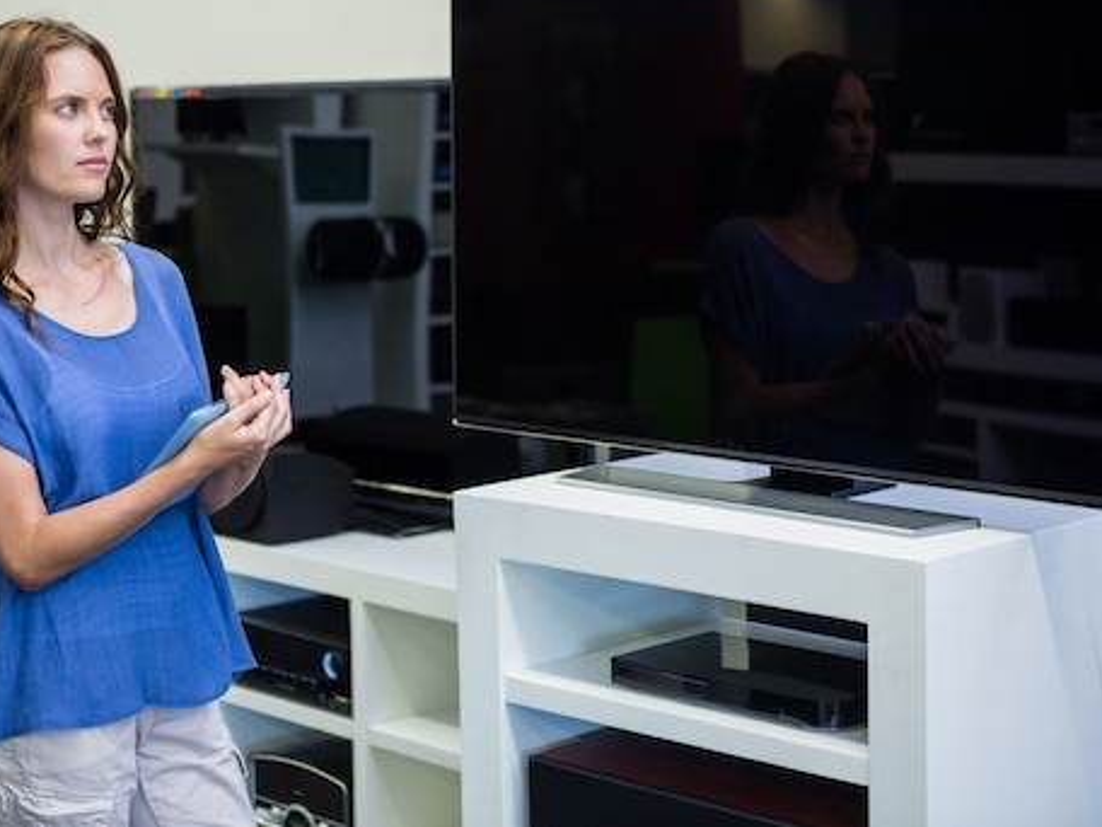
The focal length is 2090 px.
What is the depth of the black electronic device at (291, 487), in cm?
363.6
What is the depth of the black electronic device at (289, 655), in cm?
352.7
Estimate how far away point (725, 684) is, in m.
2.615
